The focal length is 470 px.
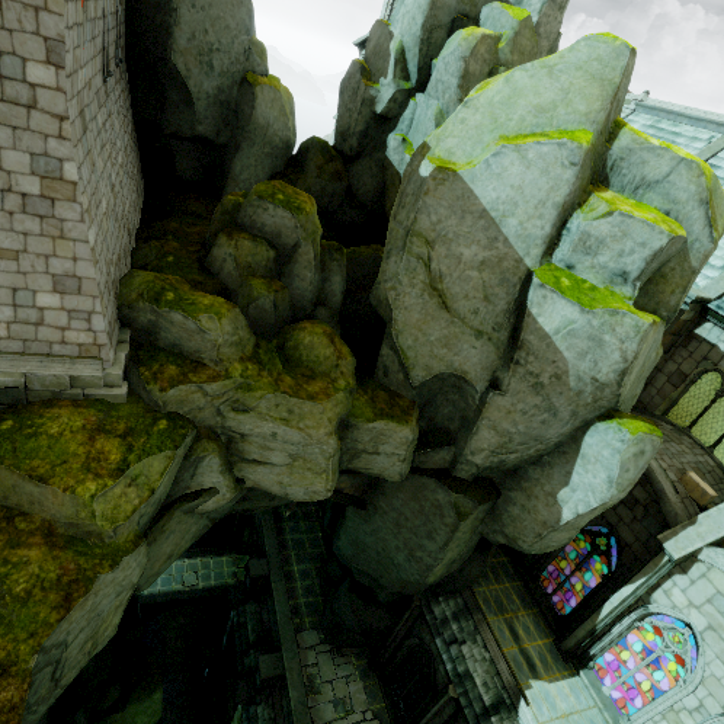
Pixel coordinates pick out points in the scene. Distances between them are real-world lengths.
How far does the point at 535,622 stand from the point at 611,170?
51.1 feet

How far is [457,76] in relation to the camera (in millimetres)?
16381

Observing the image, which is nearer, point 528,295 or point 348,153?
point 528,295

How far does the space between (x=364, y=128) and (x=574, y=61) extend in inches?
385

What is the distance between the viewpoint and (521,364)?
11.7m

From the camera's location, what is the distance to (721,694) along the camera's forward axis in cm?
1280

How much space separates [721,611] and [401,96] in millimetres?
19595

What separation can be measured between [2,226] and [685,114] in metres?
27.6

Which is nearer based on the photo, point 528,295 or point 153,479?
point 153,479

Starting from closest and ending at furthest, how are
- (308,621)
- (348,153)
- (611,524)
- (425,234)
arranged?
(425,234) → (611,524) → (348,153) → (308,621)

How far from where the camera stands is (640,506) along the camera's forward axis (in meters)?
15.1

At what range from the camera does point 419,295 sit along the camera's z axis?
40.4 ft

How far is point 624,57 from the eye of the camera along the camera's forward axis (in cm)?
1067

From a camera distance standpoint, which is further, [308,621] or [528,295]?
[308,621]

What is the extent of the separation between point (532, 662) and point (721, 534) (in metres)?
7.53

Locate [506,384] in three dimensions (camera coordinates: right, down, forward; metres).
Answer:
(3.66, 0.57, 12.00)

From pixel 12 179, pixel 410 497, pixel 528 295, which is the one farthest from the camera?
pixel 410 497

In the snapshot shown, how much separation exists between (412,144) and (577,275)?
10.1m

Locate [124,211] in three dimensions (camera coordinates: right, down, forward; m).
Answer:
(-6.92, -4.37, 13.24)

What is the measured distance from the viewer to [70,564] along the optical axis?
25.5 ft

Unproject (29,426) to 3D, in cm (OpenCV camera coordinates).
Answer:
(-650, 126, 886)

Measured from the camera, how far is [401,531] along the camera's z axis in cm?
1484

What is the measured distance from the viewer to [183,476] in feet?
34.4
